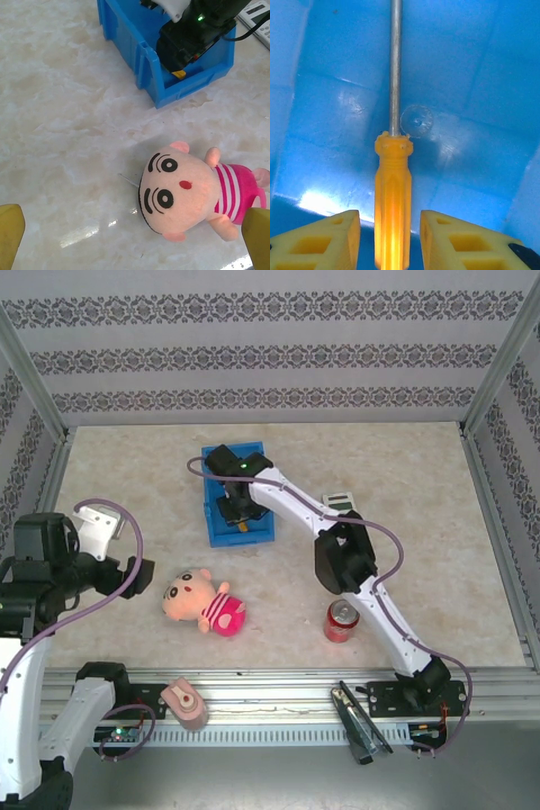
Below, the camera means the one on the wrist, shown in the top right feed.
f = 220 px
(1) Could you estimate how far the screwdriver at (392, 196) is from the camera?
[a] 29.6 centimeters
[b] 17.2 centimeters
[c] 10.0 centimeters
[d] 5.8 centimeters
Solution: c
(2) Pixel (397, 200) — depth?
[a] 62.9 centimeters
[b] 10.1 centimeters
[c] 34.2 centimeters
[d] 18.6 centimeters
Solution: b
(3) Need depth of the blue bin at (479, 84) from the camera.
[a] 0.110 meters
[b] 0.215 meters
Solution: a
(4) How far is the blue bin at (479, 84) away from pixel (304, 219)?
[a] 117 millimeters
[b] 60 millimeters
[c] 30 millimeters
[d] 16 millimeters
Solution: a
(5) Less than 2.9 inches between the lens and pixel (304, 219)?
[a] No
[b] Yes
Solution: a
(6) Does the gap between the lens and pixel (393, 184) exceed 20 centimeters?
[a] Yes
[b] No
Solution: b
